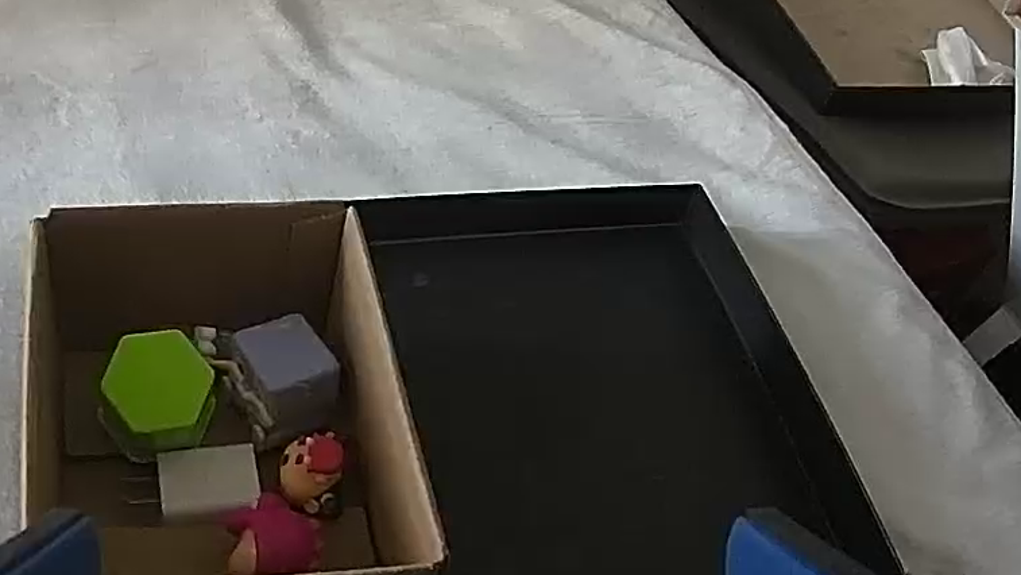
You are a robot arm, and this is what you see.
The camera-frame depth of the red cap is 16.8 in.
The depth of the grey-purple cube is 17.8 in.
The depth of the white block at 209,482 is 17.1 in.
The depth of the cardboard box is 15.2 in.
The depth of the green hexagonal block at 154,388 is 16.5 in.
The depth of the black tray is 20.6 in.
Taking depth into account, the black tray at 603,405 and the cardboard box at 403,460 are 6.8 in apart.
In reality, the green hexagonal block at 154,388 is 2.0 in wide.
